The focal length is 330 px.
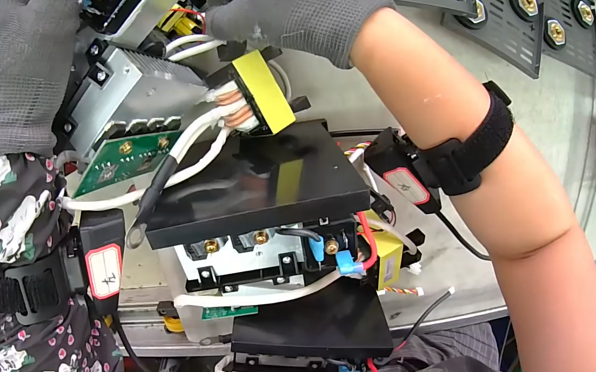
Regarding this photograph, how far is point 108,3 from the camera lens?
0.13 m

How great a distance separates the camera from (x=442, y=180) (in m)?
0.20

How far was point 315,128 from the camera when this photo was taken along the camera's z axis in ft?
0.99

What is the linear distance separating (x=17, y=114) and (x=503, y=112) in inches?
10.41

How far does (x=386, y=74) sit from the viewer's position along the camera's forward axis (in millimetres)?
175

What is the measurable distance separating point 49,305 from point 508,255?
0.30m

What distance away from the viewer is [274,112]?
9.67 inches

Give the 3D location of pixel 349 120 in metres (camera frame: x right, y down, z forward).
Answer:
(0.050, -0.063, 0.312)

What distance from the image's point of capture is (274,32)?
0.18 meters

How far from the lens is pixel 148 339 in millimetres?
418

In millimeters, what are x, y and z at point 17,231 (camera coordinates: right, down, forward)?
(-135, 16, 118)

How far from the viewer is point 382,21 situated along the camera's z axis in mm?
164

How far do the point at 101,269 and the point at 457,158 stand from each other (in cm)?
22.9

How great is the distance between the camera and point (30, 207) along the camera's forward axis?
0.12 metres

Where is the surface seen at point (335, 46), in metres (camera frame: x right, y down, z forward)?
(0.022, -0.077, 0.171)
